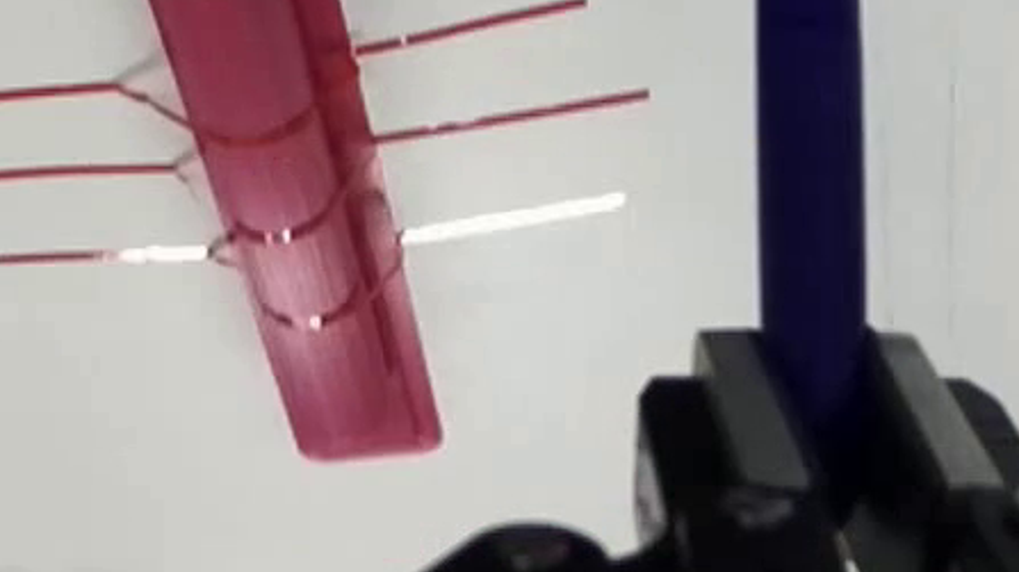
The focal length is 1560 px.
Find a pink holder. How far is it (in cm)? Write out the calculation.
Location: (281, 178)
Edge pixels: (211, 194), (376, 151)
Apparent size = √((376 - 211)² + (194 - 151)²) = 171 px
True size ≈ 4.4 cm
Depth = focal length · true size / apparent size = 1560 · 4.4 / 171 = 40.1 cm
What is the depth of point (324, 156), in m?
0.375
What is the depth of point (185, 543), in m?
0.502
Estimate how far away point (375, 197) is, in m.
0.402
